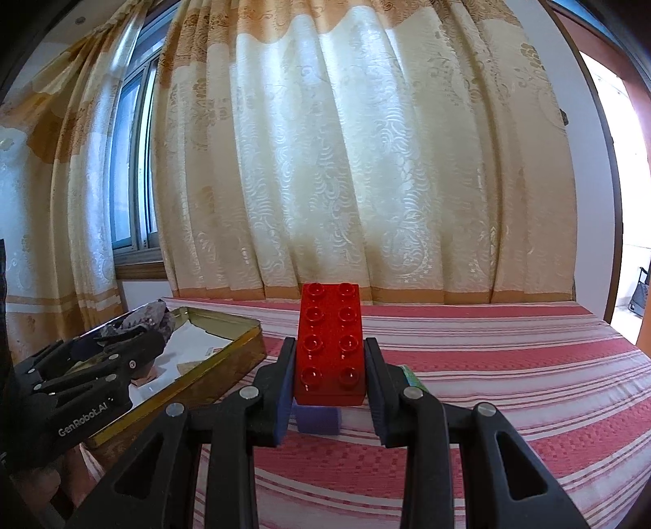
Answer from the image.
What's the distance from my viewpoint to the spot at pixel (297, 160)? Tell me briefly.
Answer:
About 49.4 cm.
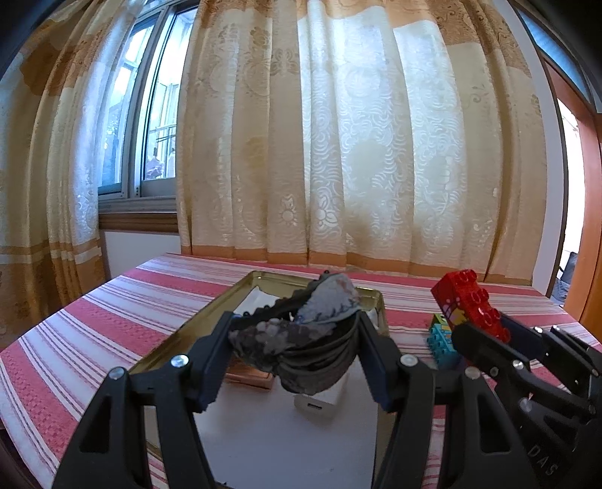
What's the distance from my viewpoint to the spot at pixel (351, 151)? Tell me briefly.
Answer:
About 47.8 cm.
